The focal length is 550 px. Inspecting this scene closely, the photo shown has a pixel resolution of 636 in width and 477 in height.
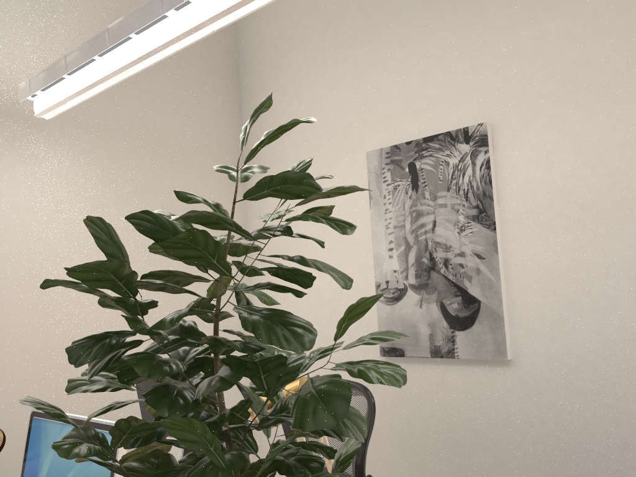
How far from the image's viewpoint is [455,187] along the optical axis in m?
2.86

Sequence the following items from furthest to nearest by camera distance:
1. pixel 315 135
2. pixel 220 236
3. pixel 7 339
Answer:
1. pixel 315 135
2. pixel 7 339
3. pixel 220 236

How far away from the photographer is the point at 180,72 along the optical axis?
3.59m

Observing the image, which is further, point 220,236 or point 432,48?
point 432,48

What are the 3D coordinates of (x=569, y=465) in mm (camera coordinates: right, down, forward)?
(1151, 998, 2516)

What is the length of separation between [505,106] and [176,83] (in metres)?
2.04

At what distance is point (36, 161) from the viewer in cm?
281

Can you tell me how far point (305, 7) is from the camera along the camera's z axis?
11.9 ft

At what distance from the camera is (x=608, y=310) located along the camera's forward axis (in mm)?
2436

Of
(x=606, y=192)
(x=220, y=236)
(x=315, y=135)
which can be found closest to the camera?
(x=220, y=236)

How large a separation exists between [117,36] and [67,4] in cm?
139

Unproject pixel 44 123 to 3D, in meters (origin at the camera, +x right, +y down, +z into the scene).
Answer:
(-1.42, -0.64, 2.86)

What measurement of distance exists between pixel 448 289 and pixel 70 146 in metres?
2.15

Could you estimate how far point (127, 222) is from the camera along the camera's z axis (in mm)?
3171

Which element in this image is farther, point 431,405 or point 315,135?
point 315,135

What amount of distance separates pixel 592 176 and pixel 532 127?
0.37 metres

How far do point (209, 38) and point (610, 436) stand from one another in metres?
3.36

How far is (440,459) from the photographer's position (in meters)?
2.92

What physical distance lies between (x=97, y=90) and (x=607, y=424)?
261cm

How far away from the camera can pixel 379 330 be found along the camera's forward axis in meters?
3.13

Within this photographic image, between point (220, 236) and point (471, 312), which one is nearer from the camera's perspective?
point (220, 236)

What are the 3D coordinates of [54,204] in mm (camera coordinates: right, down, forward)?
(-1364, -220, 2855)

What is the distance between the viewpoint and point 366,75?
3.30 m
